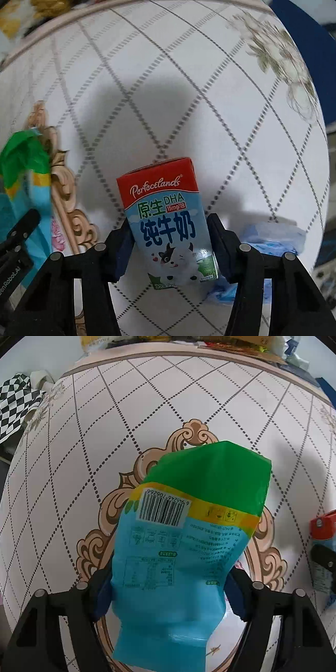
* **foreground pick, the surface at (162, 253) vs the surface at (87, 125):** the surface at (162, 253)
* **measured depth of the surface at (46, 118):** 0.139 m
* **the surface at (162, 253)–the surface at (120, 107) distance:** 0.128 m
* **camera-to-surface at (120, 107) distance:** 0.139 m
